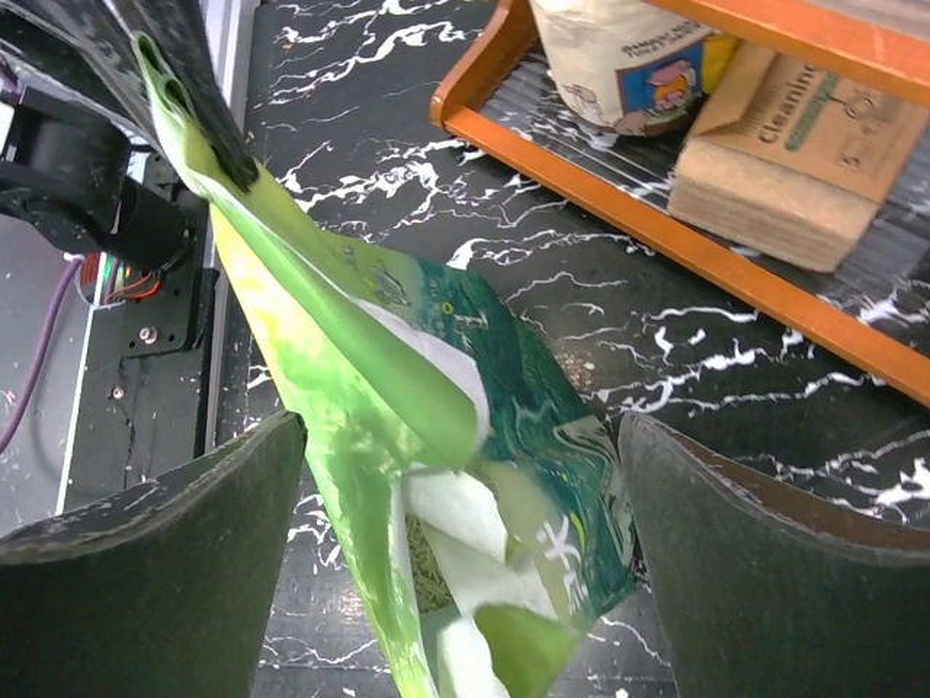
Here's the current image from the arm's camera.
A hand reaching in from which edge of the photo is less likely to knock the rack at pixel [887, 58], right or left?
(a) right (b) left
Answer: b
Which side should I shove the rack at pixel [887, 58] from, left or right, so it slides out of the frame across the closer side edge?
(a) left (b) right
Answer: a
